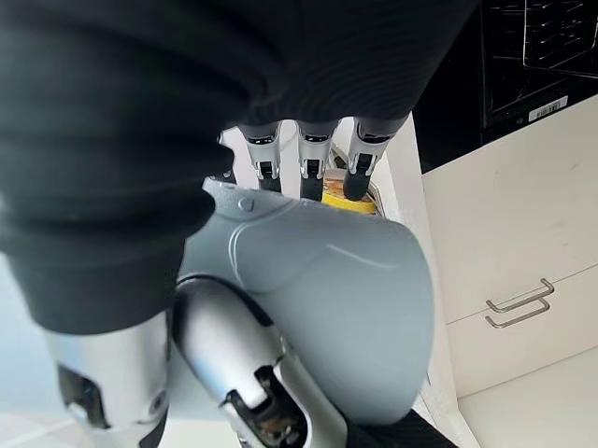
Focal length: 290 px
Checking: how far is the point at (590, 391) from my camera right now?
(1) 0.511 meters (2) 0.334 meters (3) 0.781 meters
3
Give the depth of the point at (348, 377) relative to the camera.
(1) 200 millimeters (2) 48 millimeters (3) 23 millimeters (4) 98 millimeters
4
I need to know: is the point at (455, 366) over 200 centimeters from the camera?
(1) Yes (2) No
2
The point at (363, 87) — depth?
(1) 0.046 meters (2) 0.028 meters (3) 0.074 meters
3
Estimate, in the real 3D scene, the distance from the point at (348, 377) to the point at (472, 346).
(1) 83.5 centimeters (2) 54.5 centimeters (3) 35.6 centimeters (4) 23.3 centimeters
1
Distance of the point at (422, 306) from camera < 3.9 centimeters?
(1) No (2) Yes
1
